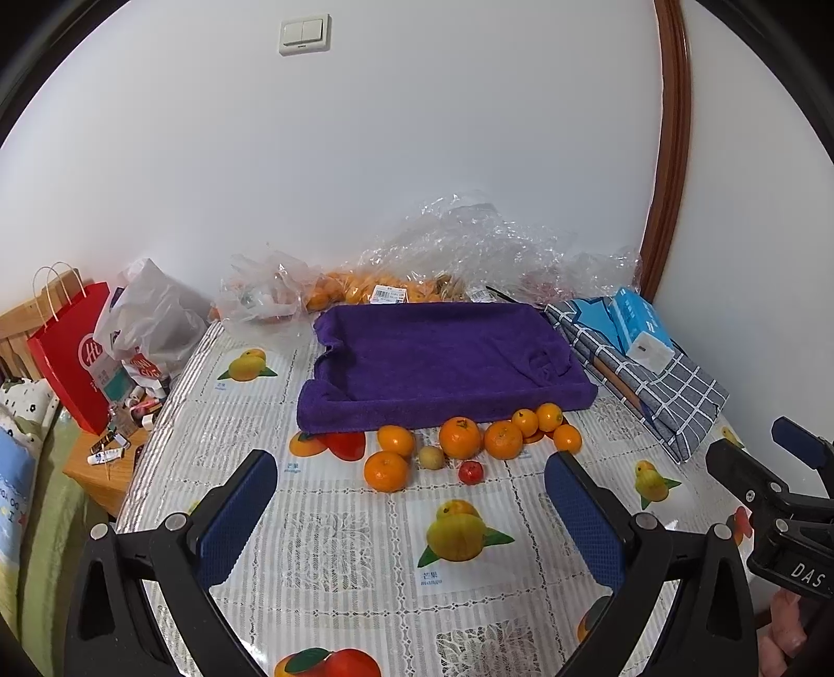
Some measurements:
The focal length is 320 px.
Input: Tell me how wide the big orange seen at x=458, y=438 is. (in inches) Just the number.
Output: 1.7
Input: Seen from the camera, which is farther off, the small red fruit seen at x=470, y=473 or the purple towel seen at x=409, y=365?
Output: purple towel
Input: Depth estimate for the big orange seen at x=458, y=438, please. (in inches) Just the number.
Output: 12.0
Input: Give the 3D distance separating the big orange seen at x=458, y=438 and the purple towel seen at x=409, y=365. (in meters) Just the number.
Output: 0.149
